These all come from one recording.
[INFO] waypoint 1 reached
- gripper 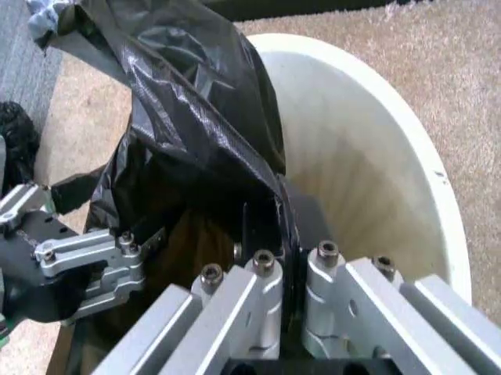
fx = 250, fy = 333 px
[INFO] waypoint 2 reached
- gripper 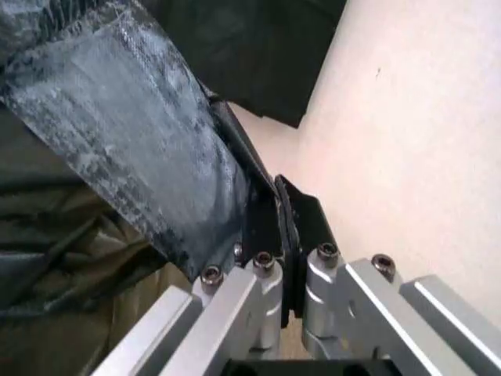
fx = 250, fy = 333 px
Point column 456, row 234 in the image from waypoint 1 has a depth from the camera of 14.5cm.
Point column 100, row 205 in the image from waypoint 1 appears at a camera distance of 19.9cm.
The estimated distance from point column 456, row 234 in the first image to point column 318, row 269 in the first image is 11.3cm.
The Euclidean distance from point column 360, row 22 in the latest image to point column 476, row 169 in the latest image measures 20.6cm.
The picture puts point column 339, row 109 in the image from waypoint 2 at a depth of 36.9cm.
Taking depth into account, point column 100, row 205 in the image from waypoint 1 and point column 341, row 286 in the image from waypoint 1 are 18.9cm apart.
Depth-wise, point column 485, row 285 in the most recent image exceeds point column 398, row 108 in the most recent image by 6.4cm.
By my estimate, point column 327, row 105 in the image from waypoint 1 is 21.8cm from the camera.
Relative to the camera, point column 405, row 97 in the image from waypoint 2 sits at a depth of 32.0cm.
